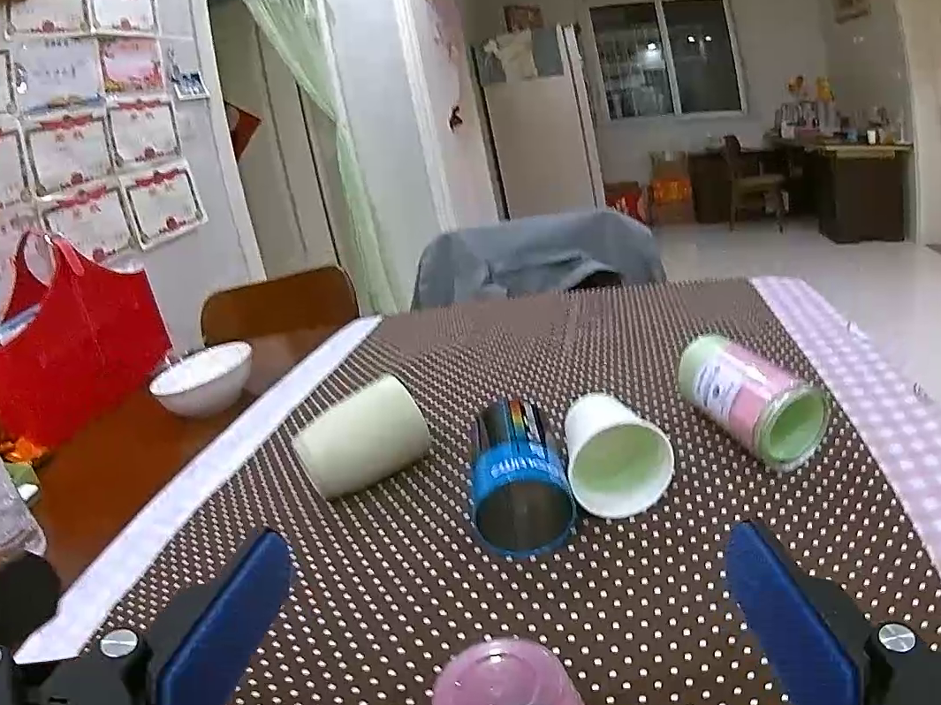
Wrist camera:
If the arm picks up objects in order from the left of the image to the right, which does it grab first, the pale green cup at x=364, y=447 or the white cup at x=620, y=456?
1. the pale green cup
2. the white cup

1

If the white cup at x=620, y=456 and the pale green cup at x=364, y=447 swapped places, on which side of the white cup at x=620, y=456 would the pale green cup at x=364, y=447 then be in the image, left or right?
1. right
2. left

1

